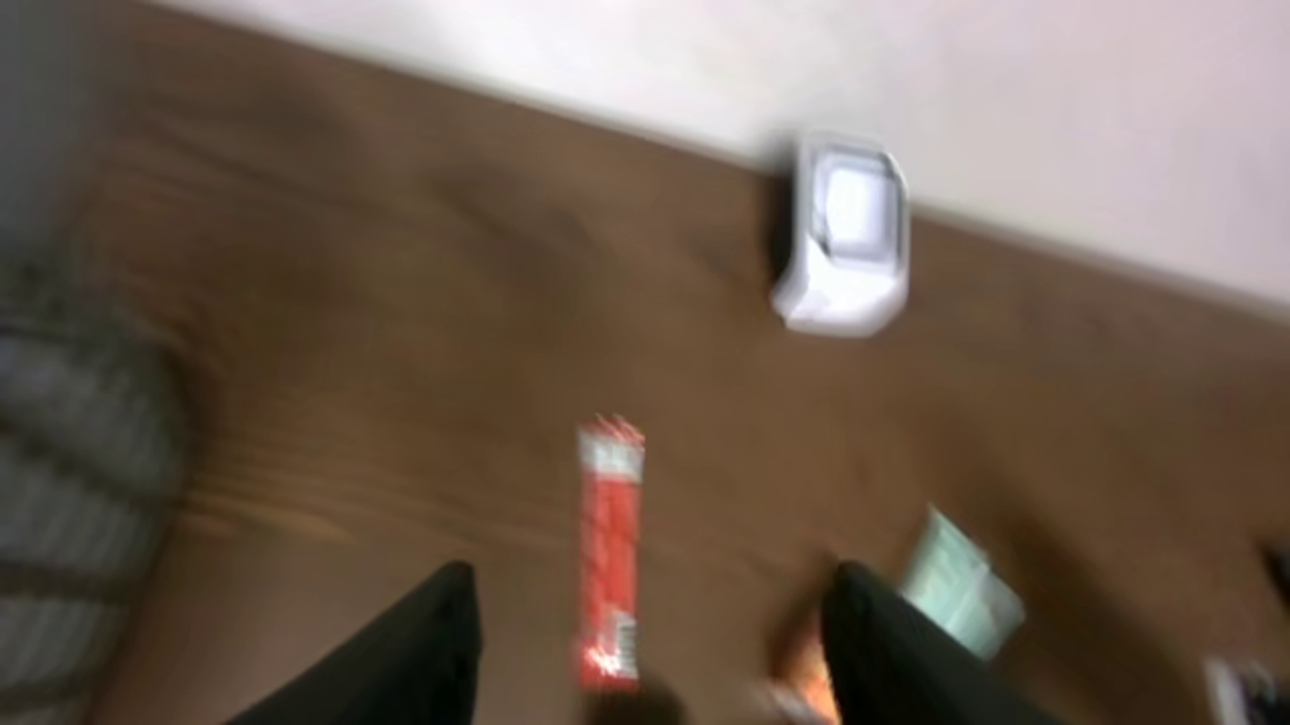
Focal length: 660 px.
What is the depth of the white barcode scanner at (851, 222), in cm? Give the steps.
Actual size ≈ 15.1 cm
Edge pixels: (833, 336), (865, 143)
Size in the image = sqrt((865 - 833)^2 + (336 - 143)^2) = 196 px
Depth = focal length * actual size / size in the image = 660 * 15.1 / 196 = 50.8 cm
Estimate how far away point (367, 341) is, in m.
0.41
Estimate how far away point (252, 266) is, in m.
0.41
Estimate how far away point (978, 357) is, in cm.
58.3
